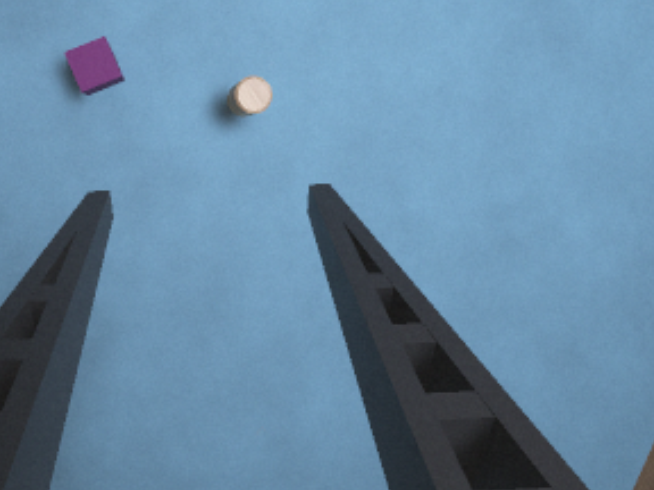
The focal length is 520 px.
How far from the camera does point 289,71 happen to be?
0.265 metres

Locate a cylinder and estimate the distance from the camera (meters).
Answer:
(250,96), 0.229 meters

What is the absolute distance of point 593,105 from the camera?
1.065 ft

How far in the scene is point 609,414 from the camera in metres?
0.367

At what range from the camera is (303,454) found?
12.27 inches

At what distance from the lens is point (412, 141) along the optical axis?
0.295 m

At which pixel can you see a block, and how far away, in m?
[94, 66], 0.215 m

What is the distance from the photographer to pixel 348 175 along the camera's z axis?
287mm

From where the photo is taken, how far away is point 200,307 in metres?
0.277
